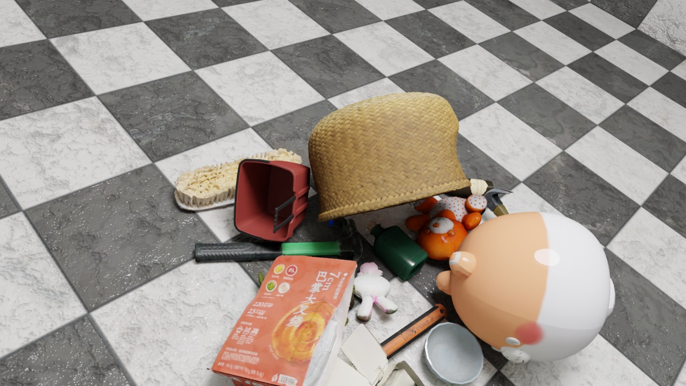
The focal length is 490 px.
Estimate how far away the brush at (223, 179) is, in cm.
101.4
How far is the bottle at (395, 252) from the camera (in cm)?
98.6
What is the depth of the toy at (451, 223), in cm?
103.7
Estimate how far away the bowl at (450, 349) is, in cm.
85.9
